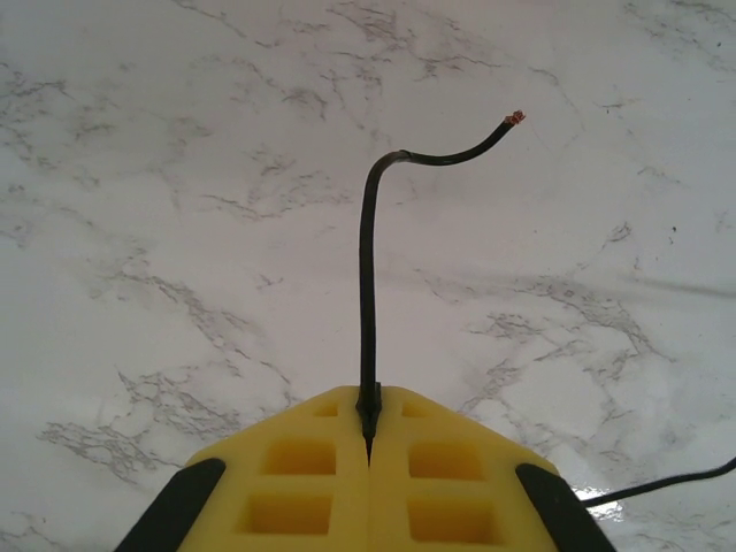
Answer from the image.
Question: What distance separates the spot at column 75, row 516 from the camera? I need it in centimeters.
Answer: It's 24.8 cm away.

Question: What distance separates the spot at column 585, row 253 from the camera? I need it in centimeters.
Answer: It's 24.9 cm away.

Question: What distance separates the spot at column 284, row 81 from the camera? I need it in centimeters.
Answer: It's 24.5 cm away.

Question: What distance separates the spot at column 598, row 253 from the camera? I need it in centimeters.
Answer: It's 24.9 cm away.

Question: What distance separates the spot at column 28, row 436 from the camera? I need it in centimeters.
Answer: It's 24.7 cm away.

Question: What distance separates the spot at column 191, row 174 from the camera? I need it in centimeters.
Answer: It's 24.5 cm away.

